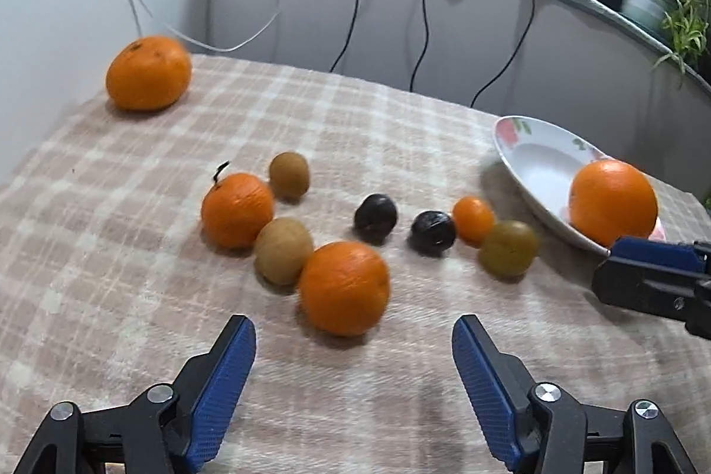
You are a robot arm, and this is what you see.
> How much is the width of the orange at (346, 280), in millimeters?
36 millimeters
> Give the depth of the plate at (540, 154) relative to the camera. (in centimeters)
29.3 centimeters
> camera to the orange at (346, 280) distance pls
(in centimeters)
13.4 centimeters
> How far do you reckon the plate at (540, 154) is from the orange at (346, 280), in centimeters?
24.8 centimeters
